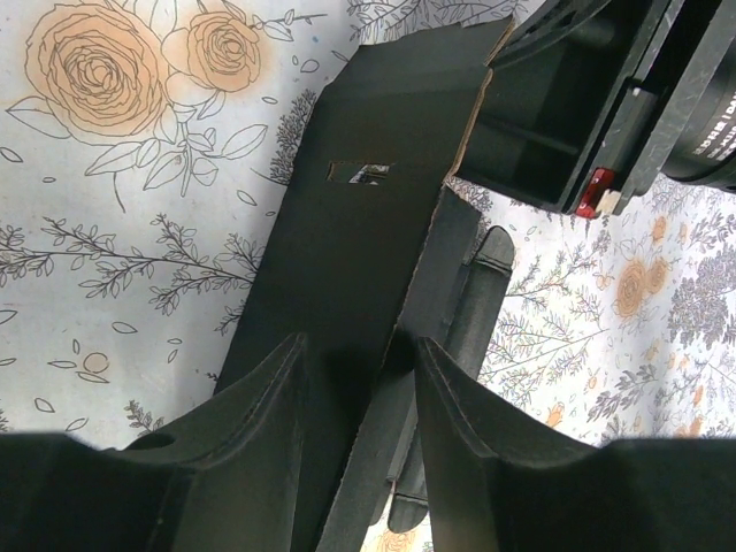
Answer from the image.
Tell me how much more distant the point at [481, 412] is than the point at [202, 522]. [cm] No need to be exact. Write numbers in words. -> three centimetres
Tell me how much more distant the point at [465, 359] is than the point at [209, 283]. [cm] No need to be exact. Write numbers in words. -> seven centimetres
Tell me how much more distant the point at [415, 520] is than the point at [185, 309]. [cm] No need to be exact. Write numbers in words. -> seven centimetres
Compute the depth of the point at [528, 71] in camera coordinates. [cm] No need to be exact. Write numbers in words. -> eighteen centimetres
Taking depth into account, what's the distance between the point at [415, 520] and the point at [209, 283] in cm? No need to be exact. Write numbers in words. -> sixteen centimetres
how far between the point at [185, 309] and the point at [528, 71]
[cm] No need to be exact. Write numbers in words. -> fifteen centimetres
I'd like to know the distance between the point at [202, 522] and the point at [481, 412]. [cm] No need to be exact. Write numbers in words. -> five centimetres
